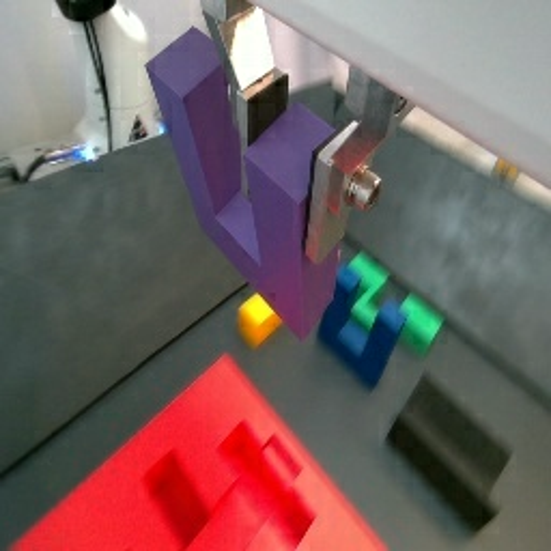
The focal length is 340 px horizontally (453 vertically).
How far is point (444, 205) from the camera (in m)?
0.602
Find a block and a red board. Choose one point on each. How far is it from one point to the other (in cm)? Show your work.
Block: at (257, 319), depth ~ 47.5 cm
Red board: at (216, 470), depth ~ 33.1 cm
Difference in the image plane ~ 10.5 cm
Depth difference = 47.5 - 33.1 = 14.4 cm
Total distance = sqrt(difference in the image plane**2 + depth difference**2) = sqrt(10.5**2 + 14.4**2) = 17.8 cm
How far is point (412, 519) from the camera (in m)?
0.382
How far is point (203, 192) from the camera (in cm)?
19.6
